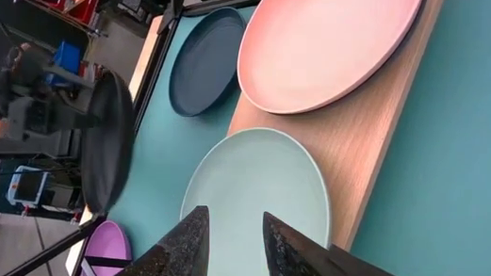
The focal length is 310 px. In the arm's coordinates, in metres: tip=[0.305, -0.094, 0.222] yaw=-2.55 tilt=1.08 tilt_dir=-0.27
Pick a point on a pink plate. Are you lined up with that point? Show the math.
Pink plate: at (320, 39)
Spot straight below the gripper: (434, 255)
Offset right in the picture ~ -0.042 m
Offset up in the picture ~ 0.232 m
Picture right, in the arm's axes = (cos(yaw), sin(yaw)) = (cos(-2.55), sin(-2.55)) = (-0.830, -0.558)
Picture up, in the arm's axes = (-sin(yaw), cos(yaw)) = (0.558, -0.830)
Move = offset right * picture right + offset up * picture up = -0.042 * (-0.830, -0.558) + 0.232 * (0.558, -0.830) = (0.164, -0.169) m
New position = tip + move = (0.305, -0.094) + (0.164, -0.169) = (0.469, -0.263) m
Length of the move = sqrt(0.164**2 + (-0.169)**2) = 0.235 m
Lined up (within 0.02 m)? 0.235 >= 0.02, so no
